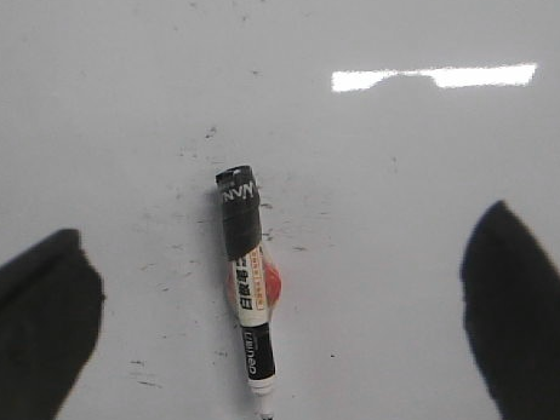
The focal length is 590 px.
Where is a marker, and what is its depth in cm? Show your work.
Pixel: (238, 189)
Edge pixels: (235, 301), (267, 296)
Apparent size = sqrt((267 - 235)^2 + (301 - 296)^2) = 32 px
True size ≈ 1.7 cm
Distance = focal length * true size / apparent size = 590 * 1.7 / 32 = 31.3 cm
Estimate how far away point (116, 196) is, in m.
0.34
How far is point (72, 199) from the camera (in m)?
0.34
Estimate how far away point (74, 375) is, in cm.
10.4
